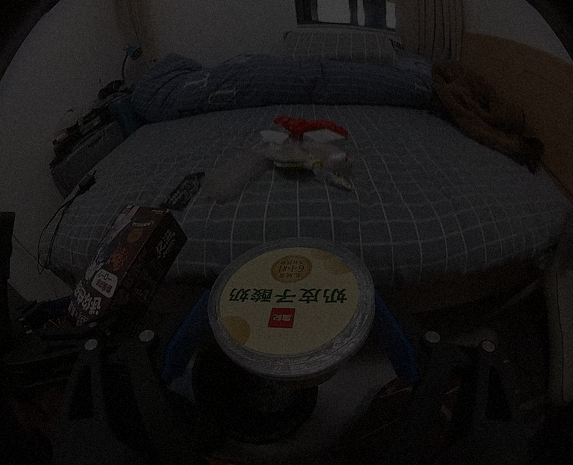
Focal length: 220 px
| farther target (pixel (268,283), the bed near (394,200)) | The bed near (394,200) |
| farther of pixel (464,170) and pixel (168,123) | Pixel (168,123) |
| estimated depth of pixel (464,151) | 49.1 centimeters |
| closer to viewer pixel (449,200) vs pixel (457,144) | Pixel (449,200) |
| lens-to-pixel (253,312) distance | 10.0 centimeters |
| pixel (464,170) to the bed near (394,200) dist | 27.4 centimeters |
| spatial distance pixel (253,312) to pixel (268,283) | 2.0 centimeters |
